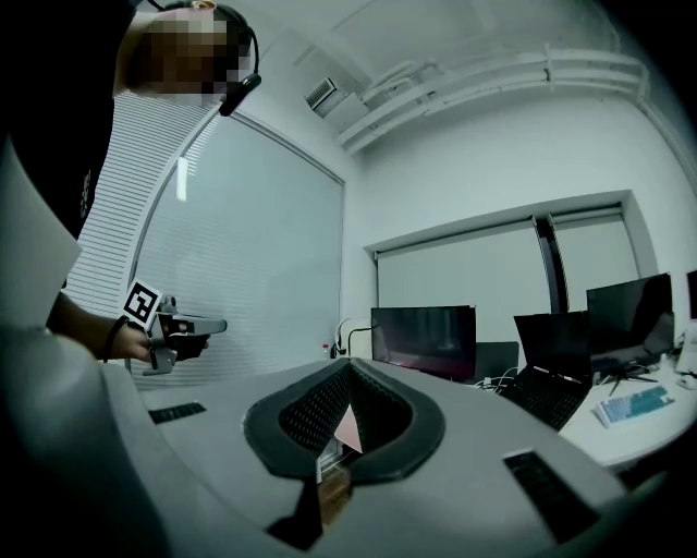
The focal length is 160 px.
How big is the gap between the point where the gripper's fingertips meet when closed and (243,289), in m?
0.804

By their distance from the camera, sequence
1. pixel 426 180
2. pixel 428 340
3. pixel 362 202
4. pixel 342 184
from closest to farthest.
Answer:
1. pixel 428 340
2. pixel 426 180
3. pixel 342 184
4. pixel 362 202

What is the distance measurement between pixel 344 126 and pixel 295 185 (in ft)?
3.566

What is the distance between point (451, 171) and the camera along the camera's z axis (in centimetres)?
103.8

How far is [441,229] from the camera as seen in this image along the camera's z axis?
1.095m

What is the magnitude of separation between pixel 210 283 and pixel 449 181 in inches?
64.34

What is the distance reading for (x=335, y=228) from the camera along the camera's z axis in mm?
1285

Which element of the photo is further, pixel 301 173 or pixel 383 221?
pixel 383 221

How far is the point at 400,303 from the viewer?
4.316 ft

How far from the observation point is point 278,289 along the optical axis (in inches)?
33.92

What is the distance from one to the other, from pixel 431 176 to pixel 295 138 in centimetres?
113.5

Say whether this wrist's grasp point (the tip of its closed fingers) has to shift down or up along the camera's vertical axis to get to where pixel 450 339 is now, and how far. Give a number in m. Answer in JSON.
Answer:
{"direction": "down", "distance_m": 0.261}

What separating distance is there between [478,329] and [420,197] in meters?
1.061

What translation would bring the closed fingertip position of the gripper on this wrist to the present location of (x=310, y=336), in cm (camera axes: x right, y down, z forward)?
(-24.1, 31.5, 86.6)

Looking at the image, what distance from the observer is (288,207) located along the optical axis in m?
0.972

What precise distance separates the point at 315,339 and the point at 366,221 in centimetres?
113.6

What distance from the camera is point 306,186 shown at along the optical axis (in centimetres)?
110.8

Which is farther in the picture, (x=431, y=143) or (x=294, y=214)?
(x=431, y=143)

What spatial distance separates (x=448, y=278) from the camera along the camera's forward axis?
43.13 inches

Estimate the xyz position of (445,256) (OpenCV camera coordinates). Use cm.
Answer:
(71.3, -15.2, 113.2)

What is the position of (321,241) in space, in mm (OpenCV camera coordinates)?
(-208, -254, 1152)

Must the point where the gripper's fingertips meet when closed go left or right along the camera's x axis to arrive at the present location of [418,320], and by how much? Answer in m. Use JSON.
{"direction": "right", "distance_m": 0.381}

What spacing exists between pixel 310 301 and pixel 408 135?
190.5cm

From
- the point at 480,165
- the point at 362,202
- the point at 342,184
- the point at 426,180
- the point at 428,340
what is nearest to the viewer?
the point at 428,340

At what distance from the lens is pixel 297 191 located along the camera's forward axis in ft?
3.422

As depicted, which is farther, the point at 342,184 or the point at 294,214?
the point at 342,184

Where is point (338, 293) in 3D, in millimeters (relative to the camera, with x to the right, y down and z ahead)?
(-94, 123, 1199)
